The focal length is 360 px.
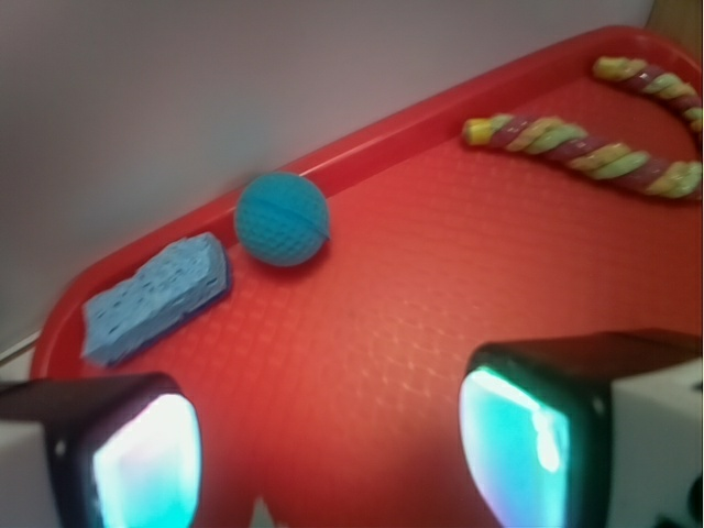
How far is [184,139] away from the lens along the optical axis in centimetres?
14.6

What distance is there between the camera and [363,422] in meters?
0.140

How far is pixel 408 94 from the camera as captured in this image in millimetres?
176

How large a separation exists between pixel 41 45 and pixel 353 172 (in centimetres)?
13.0

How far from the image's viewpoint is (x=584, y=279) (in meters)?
0.150

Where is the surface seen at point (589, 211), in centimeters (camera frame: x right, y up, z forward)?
(11.8, 2.7, 16.2)

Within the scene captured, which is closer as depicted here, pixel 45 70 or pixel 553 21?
pixel 45 70

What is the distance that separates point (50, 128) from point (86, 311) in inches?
3.21

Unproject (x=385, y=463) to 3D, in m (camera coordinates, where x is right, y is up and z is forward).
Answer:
(0.019, -0.073, 0.133)

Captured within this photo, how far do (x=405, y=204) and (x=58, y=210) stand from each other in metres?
0.153

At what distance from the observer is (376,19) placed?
0.142 m

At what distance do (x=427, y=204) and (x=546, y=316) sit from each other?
0.072 metres

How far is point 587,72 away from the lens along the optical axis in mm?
194

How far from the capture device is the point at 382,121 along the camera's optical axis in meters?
0.181

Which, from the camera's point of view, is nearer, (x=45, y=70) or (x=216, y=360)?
(x=45, y=70)

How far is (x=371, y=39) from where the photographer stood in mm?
147

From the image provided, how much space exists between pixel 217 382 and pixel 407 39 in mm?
170

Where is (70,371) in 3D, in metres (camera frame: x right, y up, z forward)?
(-0.122, -0.047, 0.160)

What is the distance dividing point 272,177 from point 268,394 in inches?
3.56

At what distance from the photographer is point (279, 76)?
0.471 ft

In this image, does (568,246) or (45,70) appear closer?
(45,70)
